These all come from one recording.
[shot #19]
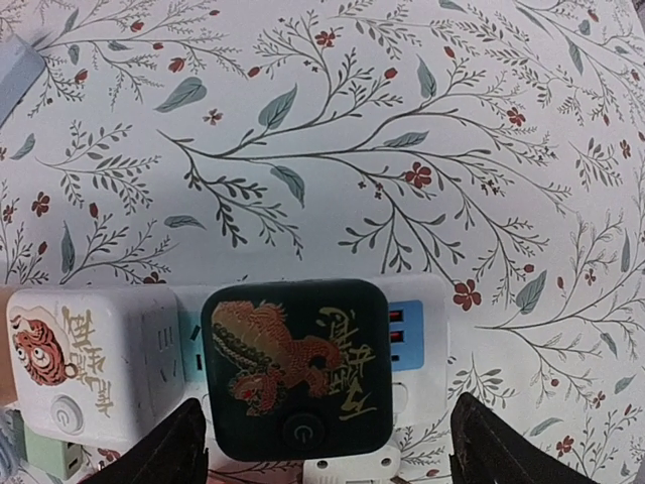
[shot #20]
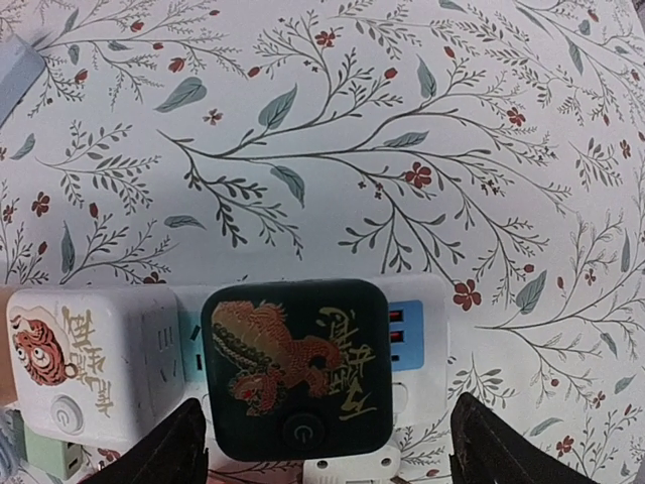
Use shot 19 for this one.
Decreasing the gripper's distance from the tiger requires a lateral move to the left.
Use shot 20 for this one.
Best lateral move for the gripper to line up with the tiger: left.
